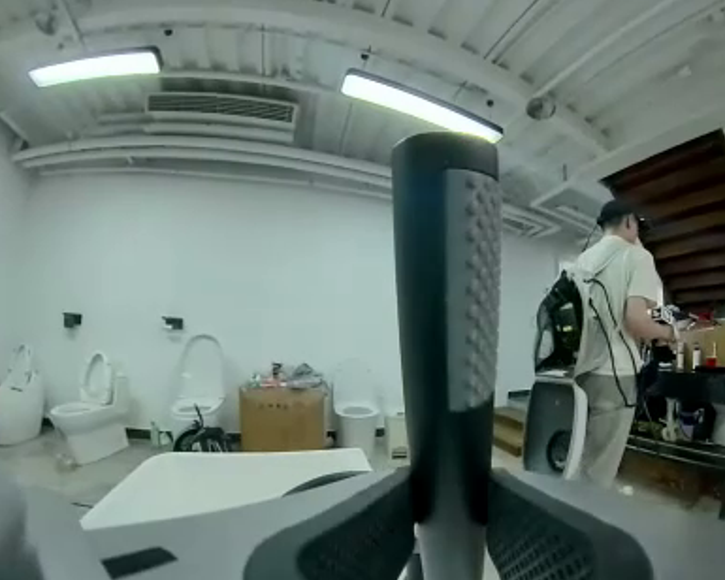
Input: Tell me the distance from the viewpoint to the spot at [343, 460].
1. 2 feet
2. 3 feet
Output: 2.
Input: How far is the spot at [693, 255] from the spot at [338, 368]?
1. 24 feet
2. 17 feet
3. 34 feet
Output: 2.
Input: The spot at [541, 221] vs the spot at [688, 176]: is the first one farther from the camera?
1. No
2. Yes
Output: 2.
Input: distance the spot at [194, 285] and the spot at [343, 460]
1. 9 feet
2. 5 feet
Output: 1.
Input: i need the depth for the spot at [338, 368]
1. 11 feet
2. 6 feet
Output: 1.
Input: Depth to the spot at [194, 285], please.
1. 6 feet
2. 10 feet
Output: 2.
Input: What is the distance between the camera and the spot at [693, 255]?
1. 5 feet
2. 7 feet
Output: 2.
